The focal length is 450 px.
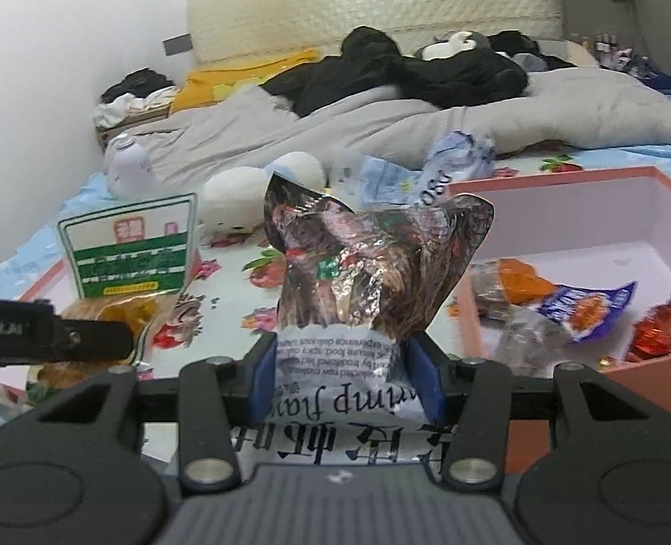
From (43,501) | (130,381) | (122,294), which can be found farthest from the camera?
(122,294)

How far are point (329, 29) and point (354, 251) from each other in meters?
2.05

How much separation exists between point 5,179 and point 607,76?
6.731 feet

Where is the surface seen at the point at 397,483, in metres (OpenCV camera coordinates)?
(0.008, 0.029, 0.057)

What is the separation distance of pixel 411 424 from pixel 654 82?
2114 mm

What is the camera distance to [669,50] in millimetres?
1396

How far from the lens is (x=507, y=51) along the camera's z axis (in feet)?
4.75

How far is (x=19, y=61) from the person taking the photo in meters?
1.33

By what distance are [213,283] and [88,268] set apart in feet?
1.37

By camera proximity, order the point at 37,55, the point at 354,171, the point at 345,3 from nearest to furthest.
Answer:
the point at 354,171, the point at 37,55, the point at 345,3

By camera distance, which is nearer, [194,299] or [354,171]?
[194,299]

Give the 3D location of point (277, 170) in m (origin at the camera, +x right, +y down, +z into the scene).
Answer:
(-0.099, -0.174, 0.750)

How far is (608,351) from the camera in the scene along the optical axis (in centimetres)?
40.0

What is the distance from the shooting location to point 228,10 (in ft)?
6.08

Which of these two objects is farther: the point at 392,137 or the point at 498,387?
the point at 392,137

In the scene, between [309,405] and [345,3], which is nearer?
[309,405]

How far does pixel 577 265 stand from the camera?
0.54m

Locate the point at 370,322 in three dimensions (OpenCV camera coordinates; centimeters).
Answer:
(1.0, 1.4, 12.5)

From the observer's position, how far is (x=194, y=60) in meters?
2.07

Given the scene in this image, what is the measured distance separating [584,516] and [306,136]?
0.88m

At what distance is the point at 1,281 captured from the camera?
0.78 metres

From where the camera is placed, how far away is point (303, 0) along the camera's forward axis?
1799 mm

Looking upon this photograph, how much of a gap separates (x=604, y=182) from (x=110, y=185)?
1.16 metres
